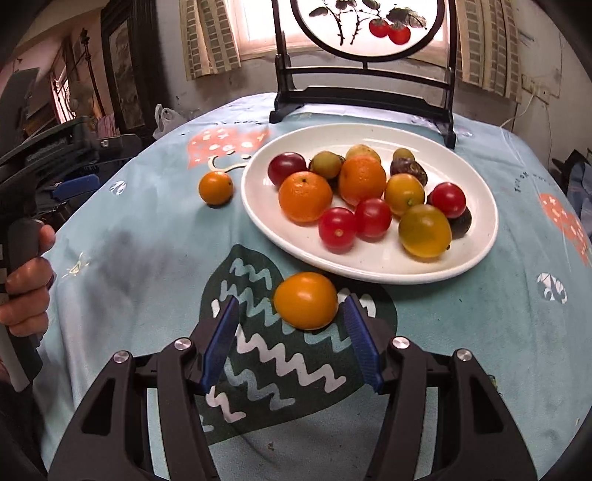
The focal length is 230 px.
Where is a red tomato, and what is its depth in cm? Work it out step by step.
Location: (373, 212)
Opposite edges: (370, 198), (377, 237)
Apparent size = √((377 − 370)² + (237 − 198)²) = 40 px
True size ≈ 2.9 cm
Depth = focal length × true size ÷ apparent size = 230 × 2.9 ÷ 40 = 16.7 cm
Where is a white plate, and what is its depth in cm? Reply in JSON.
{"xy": [383, 261], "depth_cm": 15.8}
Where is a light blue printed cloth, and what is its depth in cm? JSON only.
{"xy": [144, 261], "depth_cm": 19.2}
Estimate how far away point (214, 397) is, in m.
0.111
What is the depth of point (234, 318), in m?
0.107
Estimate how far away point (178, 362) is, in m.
0.063
